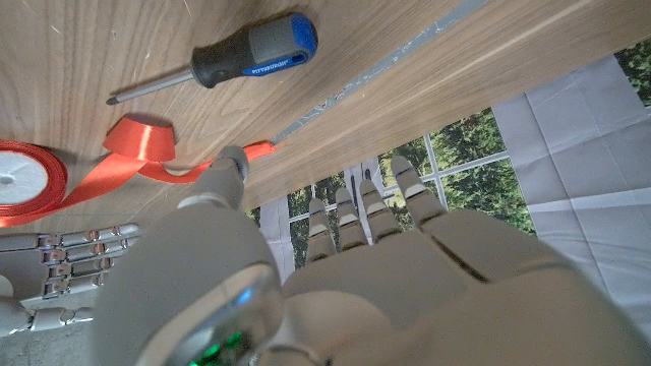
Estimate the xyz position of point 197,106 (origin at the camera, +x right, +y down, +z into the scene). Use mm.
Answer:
(-147, -91, 272)

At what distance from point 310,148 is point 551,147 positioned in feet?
1.301

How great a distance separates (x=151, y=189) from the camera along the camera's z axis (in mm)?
492

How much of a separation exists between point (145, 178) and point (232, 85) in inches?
12.44

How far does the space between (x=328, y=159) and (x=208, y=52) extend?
0.344 m

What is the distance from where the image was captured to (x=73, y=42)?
0.584 ft

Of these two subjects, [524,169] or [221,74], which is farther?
[524,169]

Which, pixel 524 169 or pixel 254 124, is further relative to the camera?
pixel 524 169

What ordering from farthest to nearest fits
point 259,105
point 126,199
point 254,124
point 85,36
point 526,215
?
point 126,199 > point 526,215 > point 254,124 > point 259,105 > point 85,36

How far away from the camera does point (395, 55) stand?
0.825 feet

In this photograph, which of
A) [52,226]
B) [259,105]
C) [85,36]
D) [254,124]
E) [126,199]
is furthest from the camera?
[52,226]

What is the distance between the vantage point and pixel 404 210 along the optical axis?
492mm

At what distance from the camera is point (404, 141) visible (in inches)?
19.61

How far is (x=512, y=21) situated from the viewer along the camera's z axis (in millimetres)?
237

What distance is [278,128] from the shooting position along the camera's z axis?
1.155 feet

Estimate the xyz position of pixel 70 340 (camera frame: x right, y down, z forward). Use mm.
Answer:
(-710, 396, 646)

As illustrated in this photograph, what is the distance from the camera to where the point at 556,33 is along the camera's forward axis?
0.870ft

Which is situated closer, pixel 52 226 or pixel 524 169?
pixel 524 169

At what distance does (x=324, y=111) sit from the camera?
0.331 metres

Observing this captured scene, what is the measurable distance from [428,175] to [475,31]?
271 millimetres

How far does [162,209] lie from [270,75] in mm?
601

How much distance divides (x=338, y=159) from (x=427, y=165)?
0.191m

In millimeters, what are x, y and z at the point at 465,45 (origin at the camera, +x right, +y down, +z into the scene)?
(165, -150, 257)
